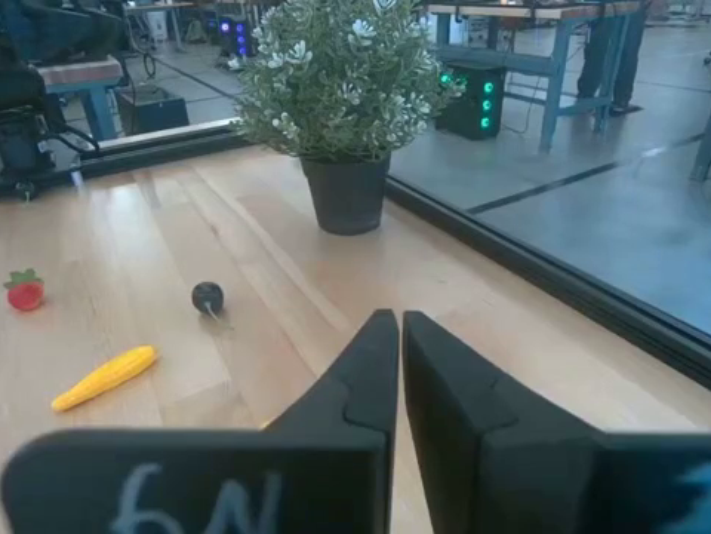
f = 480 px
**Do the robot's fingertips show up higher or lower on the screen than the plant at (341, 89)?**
Lower.

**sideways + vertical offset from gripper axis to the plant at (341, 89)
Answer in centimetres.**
Left 2.0 cm, up 5.4 cm.

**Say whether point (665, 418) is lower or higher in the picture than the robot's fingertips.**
Lower.

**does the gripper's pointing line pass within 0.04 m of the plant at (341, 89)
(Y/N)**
N.

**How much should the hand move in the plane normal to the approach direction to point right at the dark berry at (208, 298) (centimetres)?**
Left 12.3 cm, down 9.7 cm.

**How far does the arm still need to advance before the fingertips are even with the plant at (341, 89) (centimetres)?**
29.4 cm.

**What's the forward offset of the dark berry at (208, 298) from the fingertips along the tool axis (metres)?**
0.245 m.

